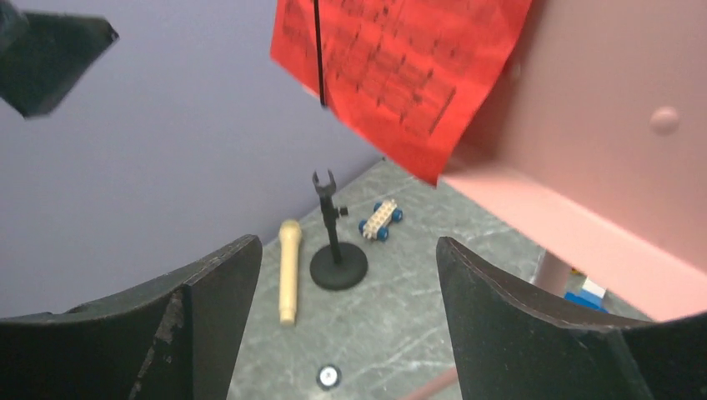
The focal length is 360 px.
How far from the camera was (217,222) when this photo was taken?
706 mm

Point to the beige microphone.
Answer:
[288,270]

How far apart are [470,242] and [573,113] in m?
0.615

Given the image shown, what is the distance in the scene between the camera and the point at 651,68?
0.415 ft

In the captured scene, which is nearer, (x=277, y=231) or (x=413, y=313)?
(x=413, y=313)

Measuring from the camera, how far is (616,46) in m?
0.133

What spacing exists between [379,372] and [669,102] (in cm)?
53.7

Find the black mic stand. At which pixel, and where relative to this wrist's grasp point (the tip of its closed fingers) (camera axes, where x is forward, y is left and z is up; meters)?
(338, 267), offset (0.559, 0.037, -0.115)

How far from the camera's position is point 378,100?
0.213 meters

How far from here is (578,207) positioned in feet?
0.534

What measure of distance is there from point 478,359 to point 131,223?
632 mm

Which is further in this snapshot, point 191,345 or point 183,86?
point 183,86

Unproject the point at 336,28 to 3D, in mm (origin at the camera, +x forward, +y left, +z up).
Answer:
(238, 16, 112)

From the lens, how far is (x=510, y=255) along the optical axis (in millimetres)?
708

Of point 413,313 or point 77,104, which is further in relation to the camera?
point 413,313

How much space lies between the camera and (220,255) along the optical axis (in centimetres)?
11.6

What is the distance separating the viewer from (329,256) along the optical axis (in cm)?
72.7

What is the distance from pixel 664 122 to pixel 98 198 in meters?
0.642

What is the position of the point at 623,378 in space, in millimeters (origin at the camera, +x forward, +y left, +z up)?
(48, -35, -24)
